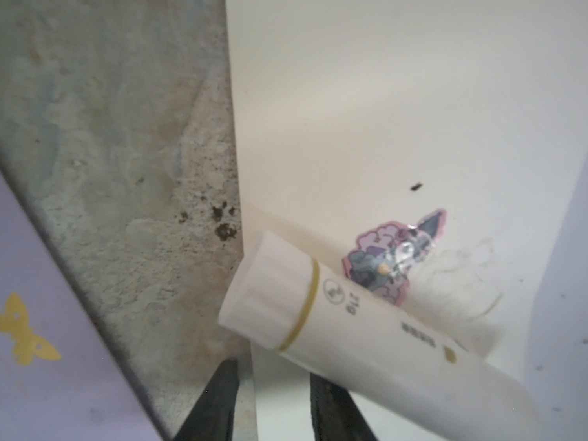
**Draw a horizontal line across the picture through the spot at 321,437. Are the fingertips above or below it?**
In the picture, the fingertips are above the spot at 321,437.

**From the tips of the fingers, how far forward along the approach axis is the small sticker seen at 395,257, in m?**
Something like 0.007m.

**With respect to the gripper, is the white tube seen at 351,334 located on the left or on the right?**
The white tube seen at 351,334? right.

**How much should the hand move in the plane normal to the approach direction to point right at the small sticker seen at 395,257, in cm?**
Move 3.9cm right and 4.1cm up.

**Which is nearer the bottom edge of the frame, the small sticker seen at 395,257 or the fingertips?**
The fingertips are nearer the bottom of the frame than the small sticker seen at 395,257.

